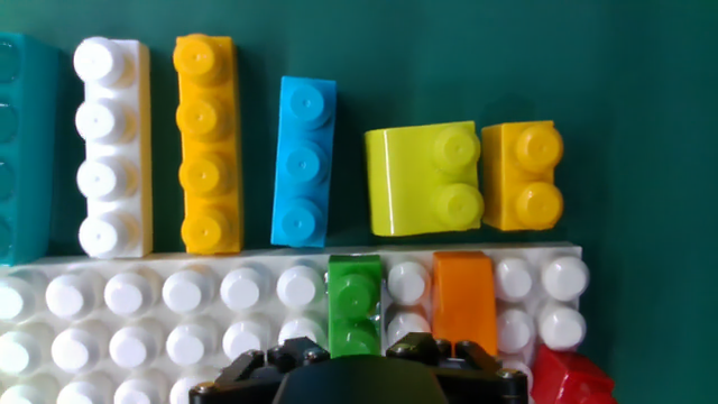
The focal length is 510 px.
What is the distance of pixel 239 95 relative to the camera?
0.324m

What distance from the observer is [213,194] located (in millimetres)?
297

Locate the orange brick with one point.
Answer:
(465,308)

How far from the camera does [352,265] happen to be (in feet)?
0.972

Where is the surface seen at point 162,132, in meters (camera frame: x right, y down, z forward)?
(-0.128, -0.048, 0.324)

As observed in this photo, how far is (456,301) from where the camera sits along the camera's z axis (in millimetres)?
294

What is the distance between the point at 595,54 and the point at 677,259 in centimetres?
15.4

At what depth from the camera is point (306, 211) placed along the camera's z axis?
0.276 metres

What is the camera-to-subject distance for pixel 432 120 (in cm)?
33.4

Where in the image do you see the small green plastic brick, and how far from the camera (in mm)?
[353, 303], 285 mm

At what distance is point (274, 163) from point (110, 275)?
119 millimetres

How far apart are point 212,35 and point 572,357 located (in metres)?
0.300

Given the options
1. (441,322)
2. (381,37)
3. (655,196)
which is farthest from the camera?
(655,196)

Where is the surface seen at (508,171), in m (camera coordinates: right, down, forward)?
(0.085, -0.022, 0.298)

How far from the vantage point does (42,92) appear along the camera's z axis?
0.303 metres

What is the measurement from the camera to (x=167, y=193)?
0.328 metres

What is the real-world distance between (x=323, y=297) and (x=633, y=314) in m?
0.222

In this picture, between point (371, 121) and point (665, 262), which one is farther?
point (665, 262)

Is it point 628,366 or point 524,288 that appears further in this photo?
point 628,366
